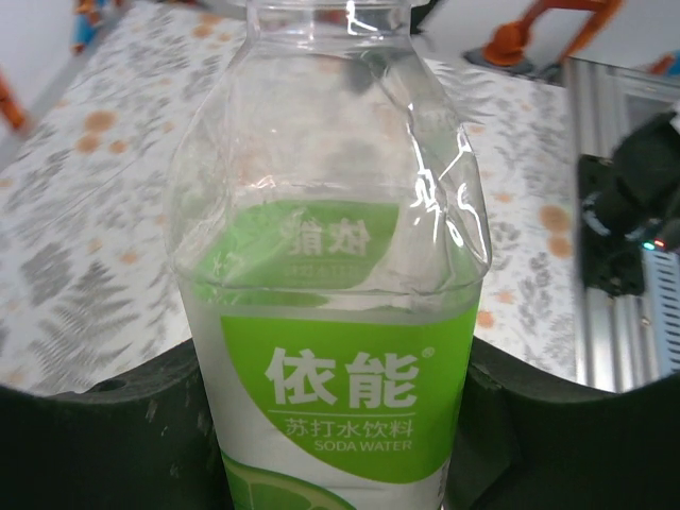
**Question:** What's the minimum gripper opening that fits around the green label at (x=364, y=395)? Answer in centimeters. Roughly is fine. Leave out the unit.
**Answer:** 4

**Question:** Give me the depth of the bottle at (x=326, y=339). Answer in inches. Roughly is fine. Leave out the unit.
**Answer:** 3

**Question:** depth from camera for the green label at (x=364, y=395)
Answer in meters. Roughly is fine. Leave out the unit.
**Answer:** 0.07

